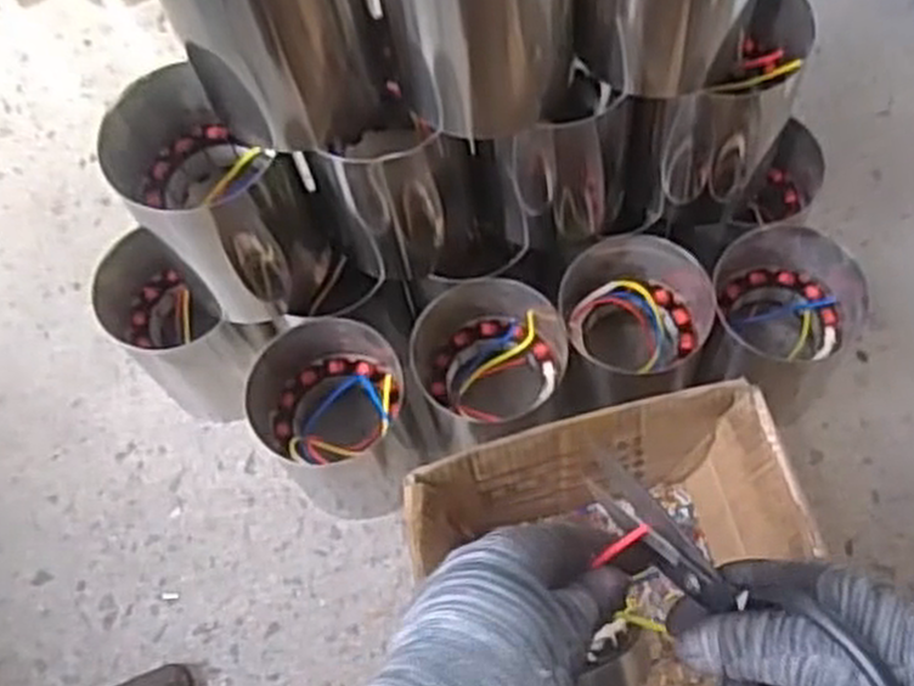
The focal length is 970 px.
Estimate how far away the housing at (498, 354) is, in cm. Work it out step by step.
Edge pixels: (485, 278), (485, 443)
Actual span ≈ 14.0 cm
Apparent span = 443 - 278 = 165 px
Depth = focal length · actual span / apparent span = 970 · 14.0 / 165 = 82.3 cm
